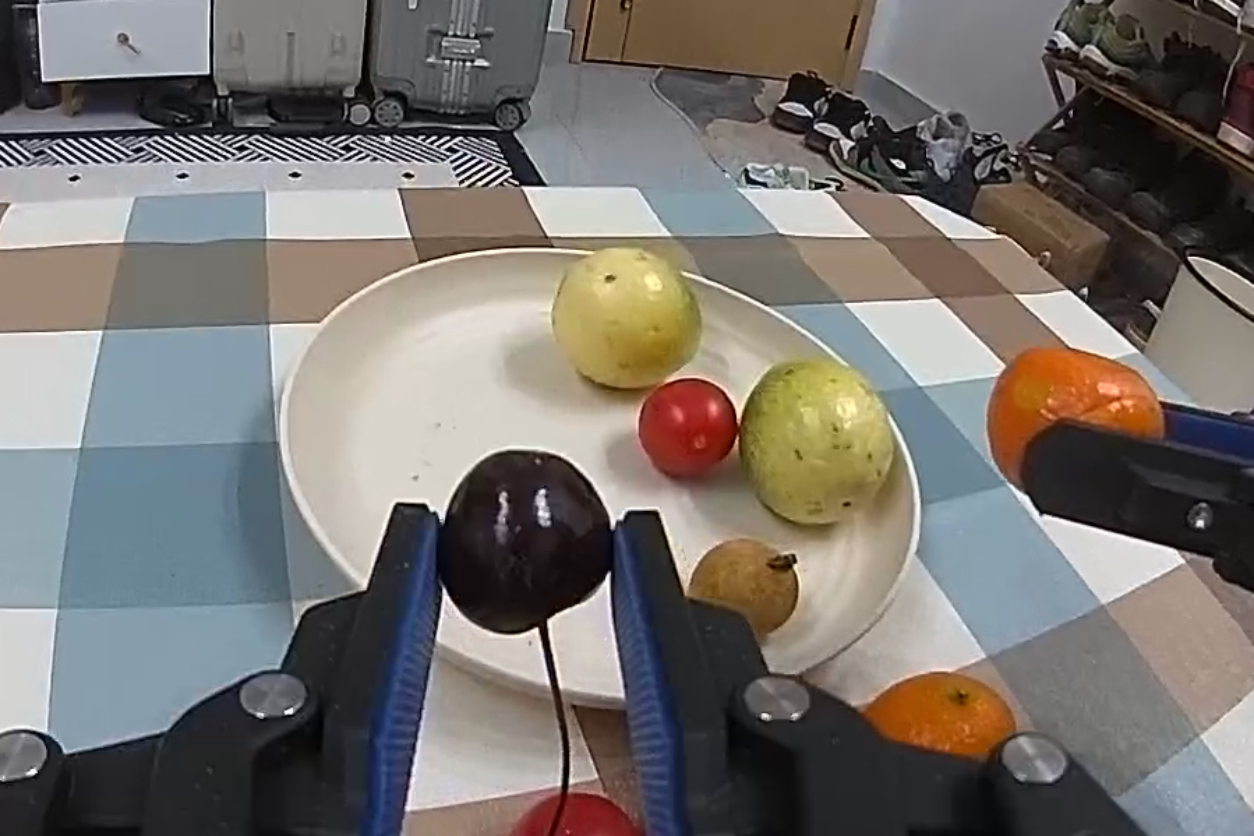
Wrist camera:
sensor-to-small brown fruit @ column 746, row 578 distance ... 9.2 in.
the small orange @ column 1041, row 388 z distance from camera ... 6.3 in.
direct distance the small brown fruit @ column 746, row 578–the plate @ column 437, row 370 ... 5.9 in.
range the small orange @ column 1041, row 388 to the red cherry tomato @ column 685, row 426 ... 5.7 in.
the red cherry tomato @ column 685, row 426 - width ... 1.4 in.
the red cherry tomato @ column 685, row 426 depth value ... 11.5 in.
